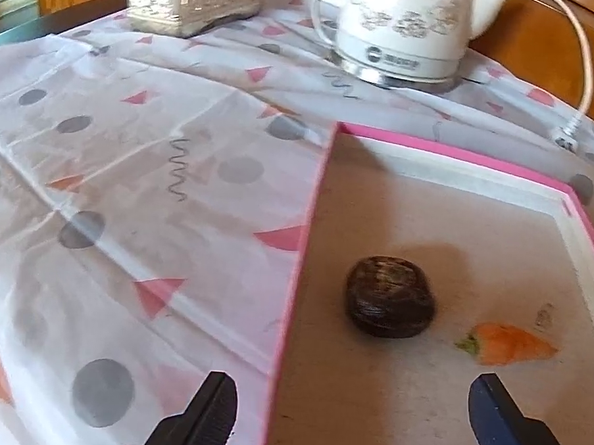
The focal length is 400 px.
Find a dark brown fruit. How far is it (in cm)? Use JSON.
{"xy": [389, 297], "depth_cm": 17.4}
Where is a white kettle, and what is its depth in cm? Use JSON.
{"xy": [408, 3], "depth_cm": 32.8}
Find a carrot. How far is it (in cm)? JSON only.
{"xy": [513, 343], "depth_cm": 17.7}
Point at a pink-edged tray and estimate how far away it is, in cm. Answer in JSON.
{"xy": [587, 236], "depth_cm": 24.4}
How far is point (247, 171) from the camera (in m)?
0.252
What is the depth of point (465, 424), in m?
0.164
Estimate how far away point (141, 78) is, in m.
0.319
